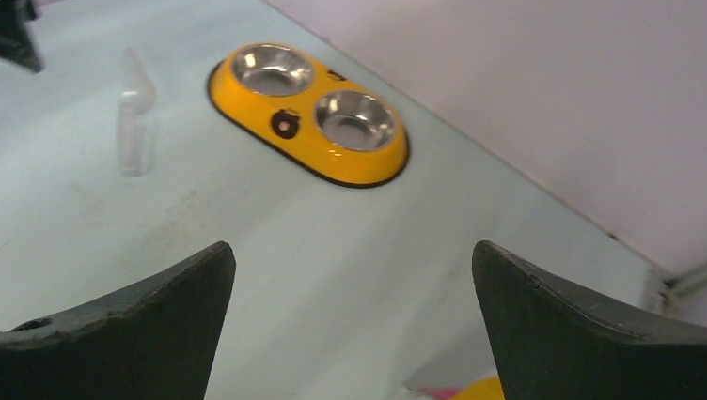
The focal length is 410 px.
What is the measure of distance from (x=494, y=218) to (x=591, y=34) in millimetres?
300

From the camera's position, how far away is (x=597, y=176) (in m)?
0.673

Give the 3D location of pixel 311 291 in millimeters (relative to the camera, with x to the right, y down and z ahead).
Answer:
(-54, 118, 519)

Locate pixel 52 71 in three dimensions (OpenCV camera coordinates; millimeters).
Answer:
(-480, -204, 636)

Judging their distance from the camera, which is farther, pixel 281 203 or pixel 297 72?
pixel 297 72

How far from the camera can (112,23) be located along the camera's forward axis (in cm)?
73.1

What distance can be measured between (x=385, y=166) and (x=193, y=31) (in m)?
0.464

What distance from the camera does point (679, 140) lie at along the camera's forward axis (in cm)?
57.2

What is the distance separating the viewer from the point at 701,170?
1.889 ft

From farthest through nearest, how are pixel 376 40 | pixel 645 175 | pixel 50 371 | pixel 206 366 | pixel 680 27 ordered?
1. pixel 376 40
2. pixel 645 175
3. pixel 680 27
4. pixel 206 366
5. pixel 50 371

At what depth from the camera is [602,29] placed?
556 mm

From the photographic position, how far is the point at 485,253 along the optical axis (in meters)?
0.135

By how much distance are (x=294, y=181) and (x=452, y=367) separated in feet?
1.109

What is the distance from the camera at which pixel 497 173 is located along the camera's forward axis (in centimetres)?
72.7

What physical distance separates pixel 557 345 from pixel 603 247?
70.4 cm

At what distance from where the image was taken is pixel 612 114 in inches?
23.88

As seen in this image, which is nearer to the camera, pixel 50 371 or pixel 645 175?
pixel 50 371

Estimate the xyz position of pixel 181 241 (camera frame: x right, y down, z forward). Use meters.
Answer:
(-0.221, 0.054, 0.520)

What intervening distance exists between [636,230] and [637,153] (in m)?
0.147

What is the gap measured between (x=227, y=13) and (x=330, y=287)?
62.4 cm

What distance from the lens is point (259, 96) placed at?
0.642 m

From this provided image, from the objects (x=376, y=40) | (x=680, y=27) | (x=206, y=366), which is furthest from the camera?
(x=376, y=40)

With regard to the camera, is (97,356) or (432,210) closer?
(97,356)
